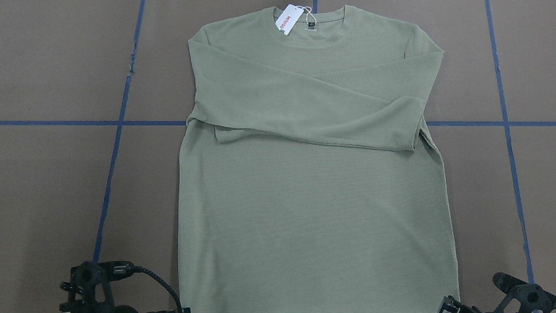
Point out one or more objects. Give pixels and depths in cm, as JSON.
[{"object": "white hang tag", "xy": [288, 18], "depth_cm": 98.2}]
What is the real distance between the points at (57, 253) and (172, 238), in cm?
21.0
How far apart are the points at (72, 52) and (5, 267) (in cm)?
46.6
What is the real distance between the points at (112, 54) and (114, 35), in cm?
5.8
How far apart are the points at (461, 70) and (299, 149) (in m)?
0.397
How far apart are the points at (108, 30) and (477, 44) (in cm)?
83.5
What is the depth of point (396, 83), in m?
0.930
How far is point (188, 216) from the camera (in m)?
0.785
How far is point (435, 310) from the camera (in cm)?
76.4
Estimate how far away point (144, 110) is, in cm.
90.1
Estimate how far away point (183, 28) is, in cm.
98.1
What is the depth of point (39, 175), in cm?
85.2
